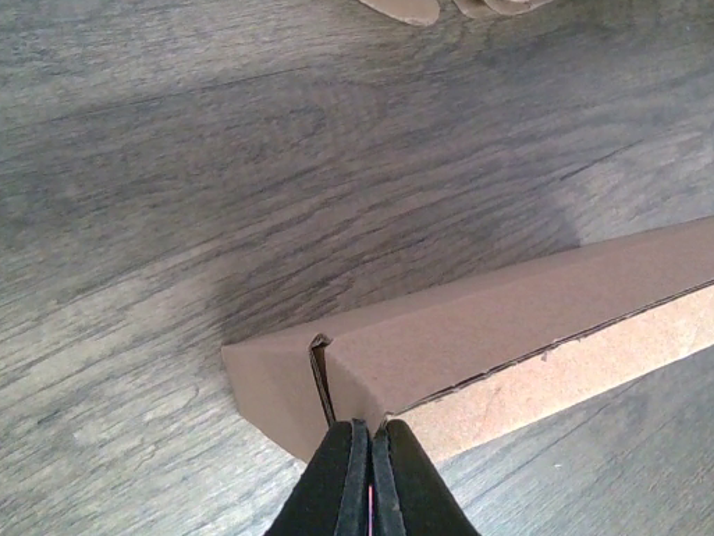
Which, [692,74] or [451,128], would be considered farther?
[692,74]

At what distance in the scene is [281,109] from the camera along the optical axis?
0.250 metres

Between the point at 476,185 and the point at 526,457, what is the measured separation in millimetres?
141

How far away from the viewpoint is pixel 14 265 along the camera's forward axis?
0.673 feet

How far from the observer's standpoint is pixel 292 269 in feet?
0.799

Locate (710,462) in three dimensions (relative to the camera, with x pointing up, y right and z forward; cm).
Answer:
(-11.6, 21.1, 32.1)

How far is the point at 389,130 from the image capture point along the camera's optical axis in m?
0.269

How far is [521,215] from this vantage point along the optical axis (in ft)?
0.958

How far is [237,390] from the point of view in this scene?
219 mm

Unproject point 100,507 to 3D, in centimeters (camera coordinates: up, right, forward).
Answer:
(-9.0, -9.6, 20.6)

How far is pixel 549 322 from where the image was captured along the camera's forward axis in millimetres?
128

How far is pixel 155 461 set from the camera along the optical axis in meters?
0.215

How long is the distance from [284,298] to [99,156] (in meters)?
0.095

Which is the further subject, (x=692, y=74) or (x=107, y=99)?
(x=692, y=74)

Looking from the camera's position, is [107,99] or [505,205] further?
[505,205]

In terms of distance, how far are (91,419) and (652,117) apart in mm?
351

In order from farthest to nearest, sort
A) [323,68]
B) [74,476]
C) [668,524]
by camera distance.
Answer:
1. [668,524]
2. [323,68]
3. [74,476]

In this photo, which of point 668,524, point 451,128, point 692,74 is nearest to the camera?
point 451,128

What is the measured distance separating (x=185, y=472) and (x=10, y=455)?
0.203ft

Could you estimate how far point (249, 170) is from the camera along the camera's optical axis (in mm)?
242

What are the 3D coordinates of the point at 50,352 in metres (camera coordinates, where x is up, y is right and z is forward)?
(-0.032, -0.115, 0.206)

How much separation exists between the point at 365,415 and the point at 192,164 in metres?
0.162

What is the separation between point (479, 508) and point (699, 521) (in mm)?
151
